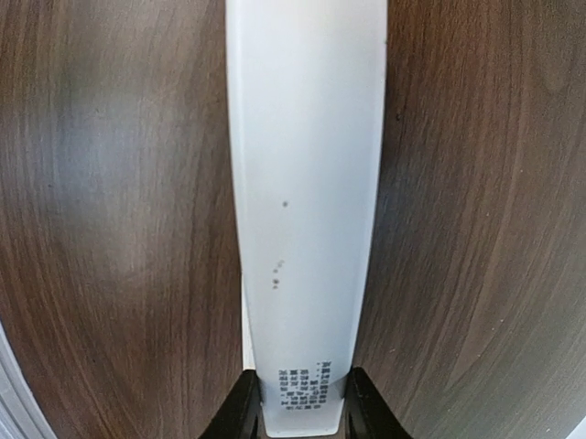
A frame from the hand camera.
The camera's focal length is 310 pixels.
What's the camera depth reading for the spot located at (307,183)? Use mm. Roughly 59mm.
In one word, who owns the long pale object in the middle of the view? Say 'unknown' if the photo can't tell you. Unknown
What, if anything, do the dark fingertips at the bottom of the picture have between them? They are on either side of the end of a long white object with a patch of small dark marks on it.
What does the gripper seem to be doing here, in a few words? Gripping a long white object
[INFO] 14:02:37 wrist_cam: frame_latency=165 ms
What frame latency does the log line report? The log line reports a frame latency of 165 ms.
Distance between the spot at pixel (488,135) and the spot located at (307,183) please
Use mm. Roughly 97mm.
